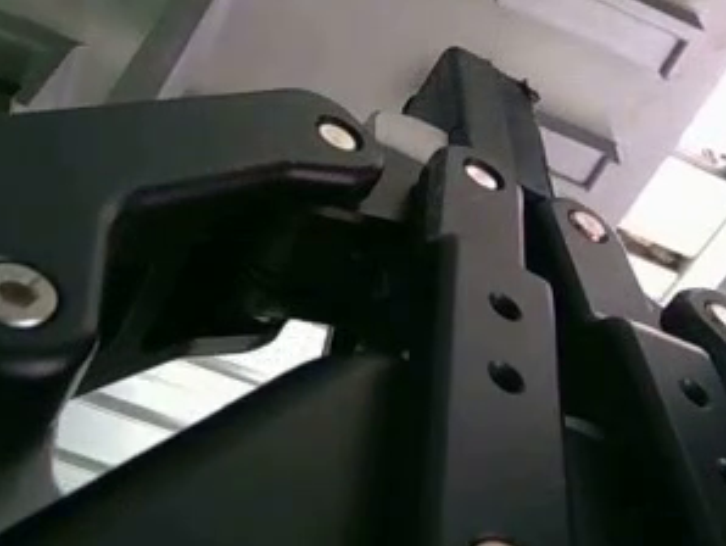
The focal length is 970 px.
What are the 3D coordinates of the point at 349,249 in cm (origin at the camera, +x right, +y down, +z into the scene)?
(-0.2, -0.3, 11.6)

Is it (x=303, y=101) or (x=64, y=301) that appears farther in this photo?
(x=303, y=101)

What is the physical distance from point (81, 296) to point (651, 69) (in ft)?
0.733

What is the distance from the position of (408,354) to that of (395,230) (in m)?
0.024

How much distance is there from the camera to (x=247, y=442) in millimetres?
79

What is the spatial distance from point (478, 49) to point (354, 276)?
17.6cm

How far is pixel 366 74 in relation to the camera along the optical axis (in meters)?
0.285

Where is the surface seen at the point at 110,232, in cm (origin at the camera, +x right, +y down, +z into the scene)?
(-2.2, -0.4, 8.7)

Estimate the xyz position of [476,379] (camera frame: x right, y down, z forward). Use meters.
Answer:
(0.010, 0.009, 0.085)

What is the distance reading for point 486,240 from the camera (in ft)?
0.356

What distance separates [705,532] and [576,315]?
3.6 centimetres

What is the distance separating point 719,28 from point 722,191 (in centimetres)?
6.4

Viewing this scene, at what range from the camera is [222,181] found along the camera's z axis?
0.330 feet

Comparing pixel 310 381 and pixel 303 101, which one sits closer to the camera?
pixel 310 381

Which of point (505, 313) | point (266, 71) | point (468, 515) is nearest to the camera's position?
point (468, 515)

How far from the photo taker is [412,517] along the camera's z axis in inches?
2.81

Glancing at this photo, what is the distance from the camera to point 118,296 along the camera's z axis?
101 mm

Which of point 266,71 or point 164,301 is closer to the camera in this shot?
point 164,301

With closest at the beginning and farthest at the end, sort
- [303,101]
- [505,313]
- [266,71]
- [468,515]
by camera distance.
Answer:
[468,515]
[505,313]
[303,101]
[266,71]

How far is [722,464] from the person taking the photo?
8.9 centimetres

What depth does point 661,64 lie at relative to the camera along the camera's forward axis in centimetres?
26.5

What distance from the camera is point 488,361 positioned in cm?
8.8

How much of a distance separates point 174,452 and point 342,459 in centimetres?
1.4
